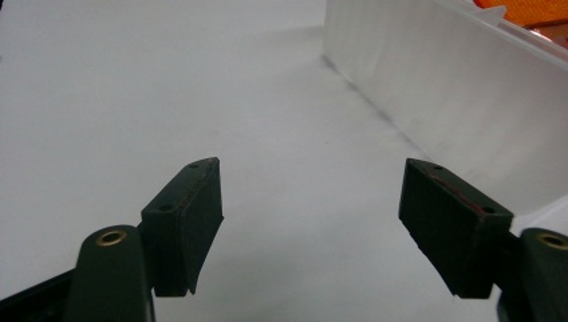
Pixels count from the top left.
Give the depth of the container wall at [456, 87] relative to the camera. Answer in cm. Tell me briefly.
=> 16.8 centimetres, roughly.
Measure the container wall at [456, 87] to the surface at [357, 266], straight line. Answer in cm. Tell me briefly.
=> Just about 11.7 centimetres.
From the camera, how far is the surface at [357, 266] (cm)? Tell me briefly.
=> That's 15.3 centimetres.
